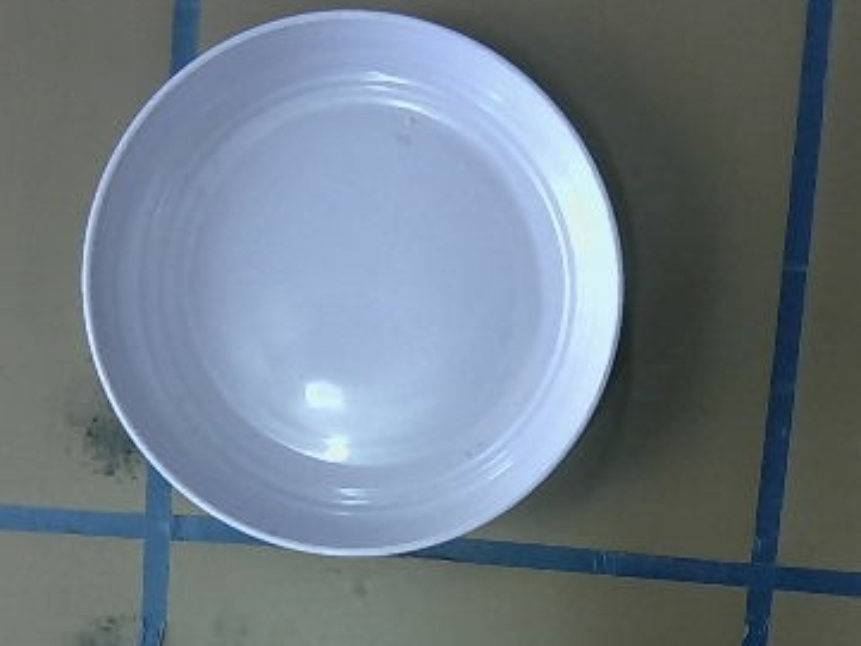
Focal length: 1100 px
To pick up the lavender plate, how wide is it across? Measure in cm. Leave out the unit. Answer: 19.9
